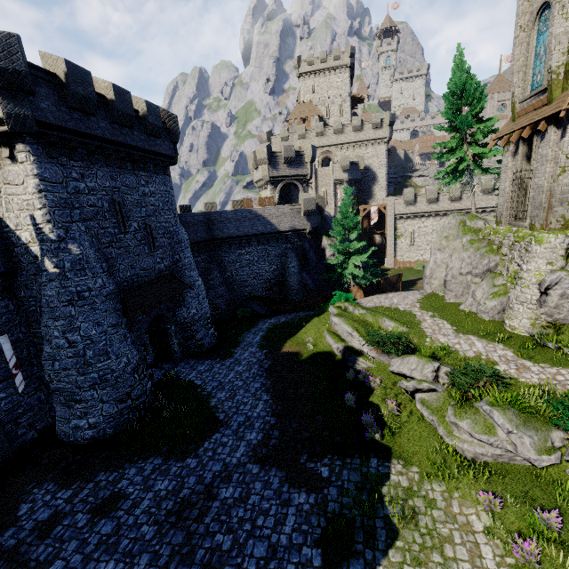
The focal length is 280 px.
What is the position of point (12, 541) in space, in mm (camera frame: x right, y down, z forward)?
(-9241, 8729, 9648)

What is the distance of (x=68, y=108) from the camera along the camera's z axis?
41.4 feet

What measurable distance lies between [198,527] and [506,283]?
19640mm

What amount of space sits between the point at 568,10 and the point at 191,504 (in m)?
26.6

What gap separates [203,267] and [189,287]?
23.5 ft

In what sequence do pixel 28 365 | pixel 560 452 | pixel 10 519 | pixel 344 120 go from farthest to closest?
pixel 344 120, pixel 28 365, pixel 10 519, pixel 560 452

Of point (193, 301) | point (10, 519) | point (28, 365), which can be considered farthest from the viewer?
point (193, 301)

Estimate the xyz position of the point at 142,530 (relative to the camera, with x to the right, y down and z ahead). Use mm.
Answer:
(-4782, 8290, 9594)

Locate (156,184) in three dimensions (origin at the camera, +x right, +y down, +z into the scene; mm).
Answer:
(-8587, -6685, 19016)

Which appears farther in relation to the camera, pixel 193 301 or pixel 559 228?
pixel 193 301

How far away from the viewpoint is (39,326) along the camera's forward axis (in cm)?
1408

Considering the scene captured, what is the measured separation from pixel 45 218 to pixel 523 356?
72.8 feet

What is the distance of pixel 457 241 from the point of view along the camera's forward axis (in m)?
22.4

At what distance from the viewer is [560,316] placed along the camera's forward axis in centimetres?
1380

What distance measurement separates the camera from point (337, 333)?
20.6 m

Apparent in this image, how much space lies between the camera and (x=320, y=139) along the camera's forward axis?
4797 centimetres

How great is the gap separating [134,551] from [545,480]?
13222 millimetres

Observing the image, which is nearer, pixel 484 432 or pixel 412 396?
pixel 484 432

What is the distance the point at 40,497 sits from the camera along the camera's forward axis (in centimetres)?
1119

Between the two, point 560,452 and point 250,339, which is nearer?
point 560,452

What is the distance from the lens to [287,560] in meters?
8.09

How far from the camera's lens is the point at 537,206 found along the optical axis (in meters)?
15.4

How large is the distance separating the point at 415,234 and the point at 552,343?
107 ft
